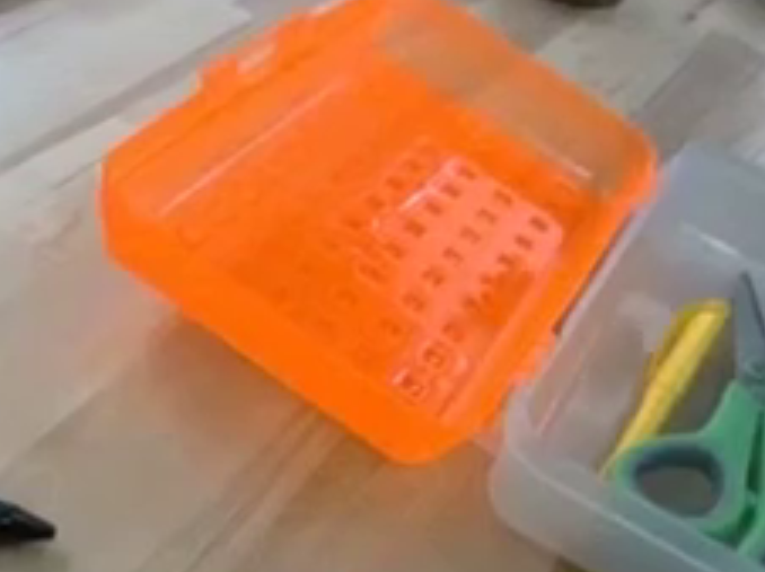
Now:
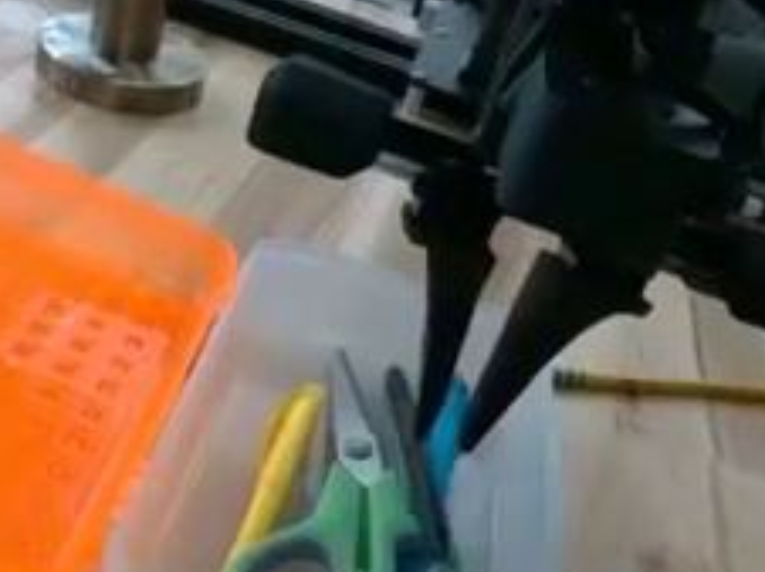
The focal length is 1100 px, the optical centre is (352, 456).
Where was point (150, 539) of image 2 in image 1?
[540, 415]
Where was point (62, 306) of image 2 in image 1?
[473, 175]
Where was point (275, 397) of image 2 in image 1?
[679, 305]
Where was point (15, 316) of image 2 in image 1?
[429, 176]
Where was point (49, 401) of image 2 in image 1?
[452, 263]
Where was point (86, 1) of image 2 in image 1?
out of view
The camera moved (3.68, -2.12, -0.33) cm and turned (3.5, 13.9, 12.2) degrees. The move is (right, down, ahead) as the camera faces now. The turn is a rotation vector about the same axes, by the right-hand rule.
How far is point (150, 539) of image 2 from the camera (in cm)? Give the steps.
Match in image 1: (540, 415)
Lens distortion: small
Without the rotation = (540, 415) rotated by (-3.5, -13.9, -12.2) degrees = (267, 472)
Parallax in x = 267 - 150 = 117 px
Pixels from centre = 267 - 352 = -85 px
Depth = (focal length × move right - pixels from centre × move ahead) / parallax = (1100 × 3.68 - (-85) × (-0.33)) / 117 = (4048 - 28.05) / 117 = 4019.95 / 117 = 34.4 cm
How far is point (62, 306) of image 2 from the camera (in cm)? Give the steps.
Match in image 1: (473, 175)
Lens distortion: small
Without the rotation = (473, 175) rotated by (-3.5, -13.9, -12.2) degrees = (152, 253)
Parallax in x = 152 - 62 = 90 px
Pixels from centre = 152 - 352 = -200 px
Depth = (focal length × move right - pixels from centre × move ahead) / parallax = (1100 × 3.68 - (-200) × (-0.33)) / 90 = (4048 - 66) / 90 = 3982 / 90 = 44.2 cm
